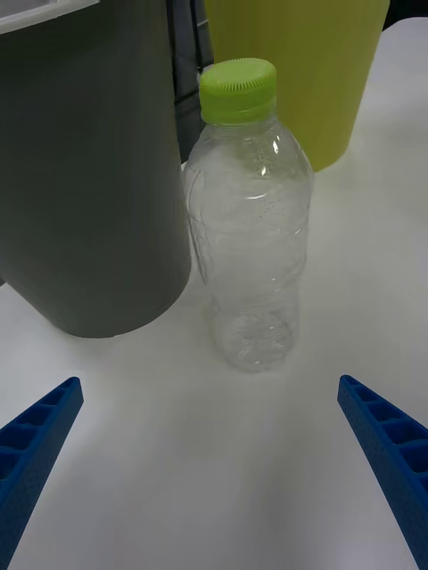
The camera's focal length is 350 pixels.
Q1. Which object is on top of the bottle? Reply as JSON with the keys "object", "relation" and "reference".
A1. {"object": "green cap", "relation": "on", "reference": "bottle"}

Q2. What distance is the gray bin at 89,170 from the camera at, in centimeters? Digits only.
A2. 18.8

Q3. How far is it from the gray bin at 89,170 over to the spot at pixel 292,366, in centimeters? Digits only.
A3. 19.9

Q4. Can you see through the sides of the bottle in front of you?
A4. Yes, the bottle is made of clear plastic.

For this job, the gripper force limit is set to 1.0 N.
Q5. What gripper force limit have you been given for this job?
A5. The gripper force limit is 1.0 N.

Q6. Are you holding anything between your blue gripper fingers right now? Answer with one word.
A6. No

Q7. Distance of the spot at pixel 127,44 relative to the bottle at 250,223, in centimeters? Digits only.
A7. 10.5

